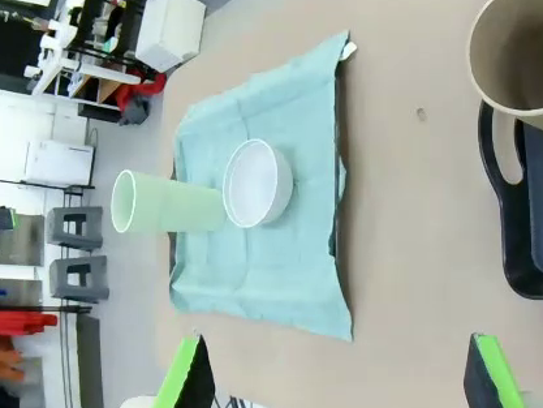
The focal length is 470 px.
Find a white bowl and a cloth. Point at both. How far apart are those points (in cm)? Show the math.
White bowl: pixel (257, 176), depth ≈ 53.1 cm
Cloth: pixel (271, 271), depth ≈ 51.9 cm
Gap across the image ≈ 10.8 cm
Depth gap = 53.1 - 51.9 = 1.2 cm
Total distance = √(gap across the image² + depth gap²) = √(10.8² + 1.2²) = 10.9 cm
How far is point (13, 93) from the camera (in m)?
2.941
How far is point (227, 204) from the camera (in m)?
0.552
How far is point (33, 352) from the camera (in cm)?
269.1
